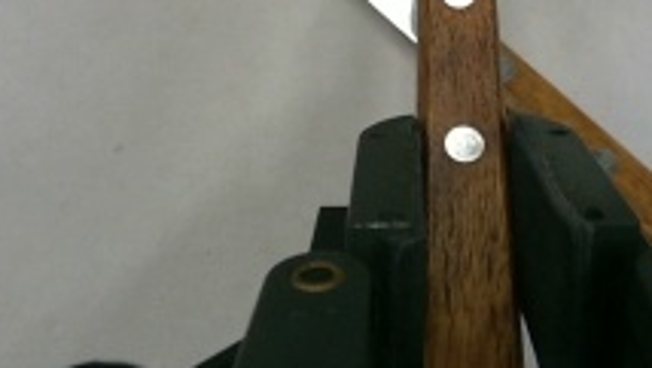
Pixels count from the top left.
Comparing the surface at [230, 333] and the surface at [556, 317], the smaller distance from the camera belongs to the surface at [556, 317].
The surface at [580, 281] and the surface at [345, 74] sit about 8.1 cm from each other.
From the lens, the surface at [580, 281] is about 6.8 cm away.
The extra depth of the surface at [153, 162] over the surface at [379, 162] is 4.5 cm.
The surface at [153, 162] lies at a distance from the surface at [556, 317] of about 8.7 cm.
